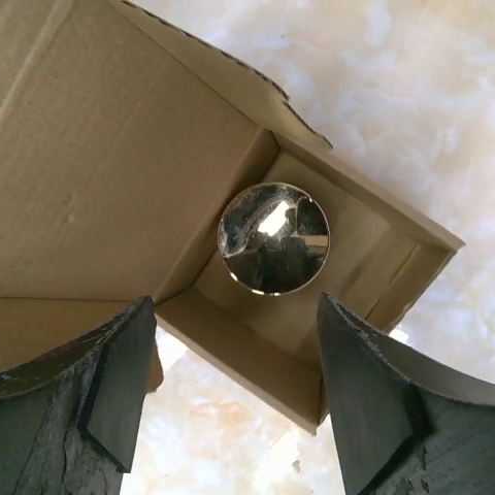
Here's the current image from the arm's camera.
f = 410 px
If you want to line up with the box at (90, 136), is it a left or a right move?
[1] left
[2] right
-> [1] left
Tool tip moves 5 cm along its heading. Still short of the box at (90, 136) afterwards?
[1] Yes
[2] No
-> [2] No
